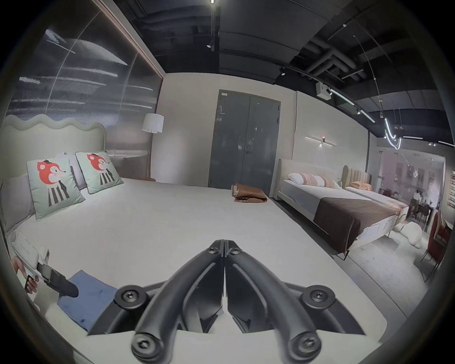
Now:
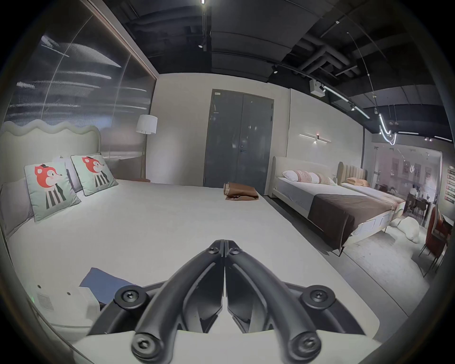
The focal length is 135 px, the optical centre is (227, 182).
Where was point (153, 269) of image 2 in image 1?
[163, 273]
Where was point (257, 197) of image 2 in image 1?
[265, 199]
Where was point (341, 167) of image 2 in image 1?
[346, 170]
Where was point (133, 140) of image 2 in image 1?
[138, 138]
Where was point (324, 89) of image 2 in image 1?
[330, 92]
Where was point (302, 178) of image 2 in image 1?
[307, 181]
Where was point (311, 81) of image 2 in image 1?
[318, 83]
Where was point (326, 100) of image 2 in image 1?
[332, 103]
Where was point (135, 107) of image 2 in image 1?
[141, 106]
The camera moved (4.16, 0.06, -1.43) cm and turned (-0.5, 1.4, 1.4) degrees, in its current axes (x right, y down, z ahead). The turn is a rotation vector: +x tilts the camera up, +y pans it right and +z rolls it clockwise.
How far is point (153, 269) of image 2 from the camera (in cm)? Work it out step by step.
Match in image 1: (163, 273)
Lens distortion: too large to triangulate
Depth ≈ 31.9 cm
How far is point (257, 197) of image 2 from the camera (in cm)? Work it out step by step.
Match in image 1: (265, 199)
Lens distortion: small
Without the rotation = (265, 199) rotated by (0.5, -1.4, -1.4) degrees = (262, 197)
Parallax in x = 262 − 257 = 5 px, too small to triangulate
Depth ≈ 110.9 cm
